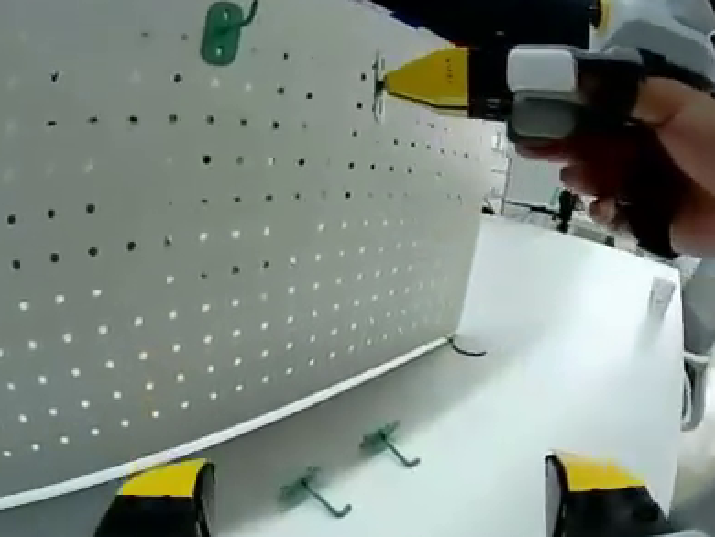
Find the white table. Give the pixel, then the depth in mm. 519,385, 430 millimetres
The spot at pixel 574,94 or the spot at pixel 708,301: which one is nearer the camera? The spot at pixel 574,94.
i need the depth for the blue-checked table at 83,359 I can't answer that: there isn't a blue-checked table in the photo.
